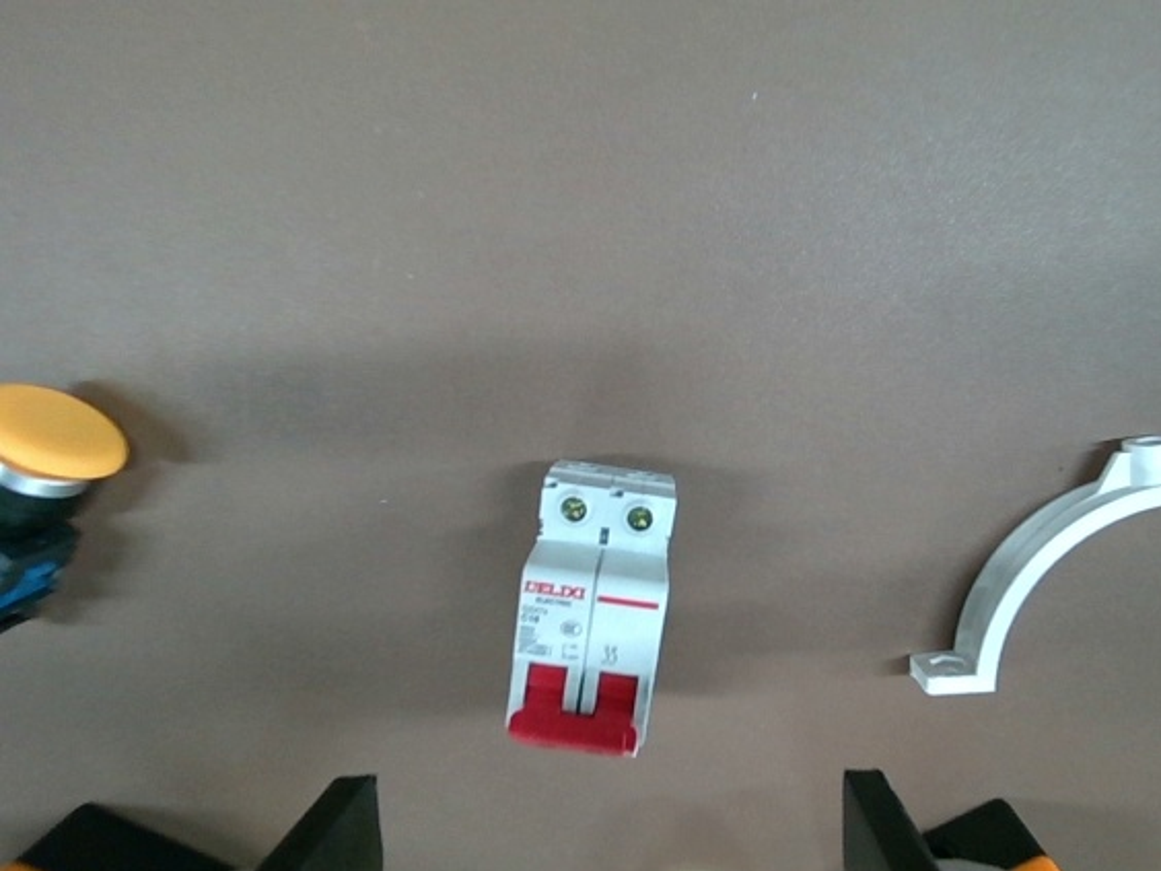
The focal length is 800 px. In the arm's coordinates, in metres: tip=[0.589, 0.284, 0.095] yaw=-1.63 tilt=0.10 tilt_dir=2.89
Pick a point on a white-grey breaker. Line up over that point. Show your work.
White-grey breaker: pixel (593, 606)
Spot straight below the gripper: (621, 705)
Error right in the image ≈ -0.006 m
Error up in the image ≈ 0.025 m
Image right, in the arm's axes = (cos(yaw), sin(yaw)) = (cos(-1.63), sin(-1.63)) = (-0.059, -0.998)
Image up, in the arm's axes = (-sin(yaw), cos(yaw)) = (0.998, -0.059)
Move = error right * image right + error up * image up = -0.006 * (-0.059, -0.998) + 0.025 * (0.998, -0.059) = (0.025, 0.005) m
Target = tip + move = (0.589, 0.284) + (0.025, 0.005) = (0.614, 0.289) m
Distance to move = sqrt(0.025^2 + 0.005^2) = 0.025 m
Lined up before the move (within 0.02 m)? 0.025 >= 0.02, so no
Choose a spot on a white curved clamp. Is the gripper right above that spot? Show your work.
White curved clamp: pixel (1159, 474)
Spot straight below the gripper: (621, 705)
Error right in the image ≈ 0.161 m
Error up in the image ≈ 0.047 m
Image right, in the arm's axes = (cos(yaw), sin(yaw)) = (cos(-1.63), sin(-1.63)) = (-0.059, -0.998)
Image up, in the arm's axes = (-sin(yaw), cos(yaw)) = (0.998, -0.059)
Move = error right * image right + error up * image up = 0.161 * (-0.059, -0.998) + 0.047 * (0.998, -0.059) = (0.037, -0.163) m
Target = tip + move = (0.589, 0.284) + (0.037, -0.163) = (0.626, 0.121) m
Distance to move = sqrt(0.037^2 + (-0.163)^2) = 0.167 m
Lined up (within 0.02 m)? 0.167 >= 0.02, so no
